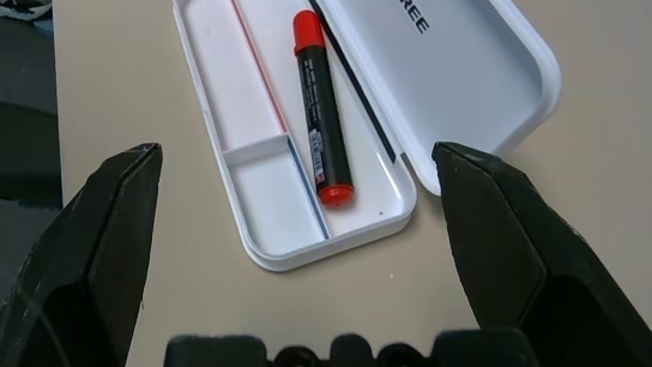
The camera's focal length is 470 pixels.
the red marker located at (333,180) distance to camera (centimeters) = 23
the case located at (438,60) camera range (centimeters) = 21
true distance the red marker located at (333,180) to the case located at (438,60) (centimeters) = 7
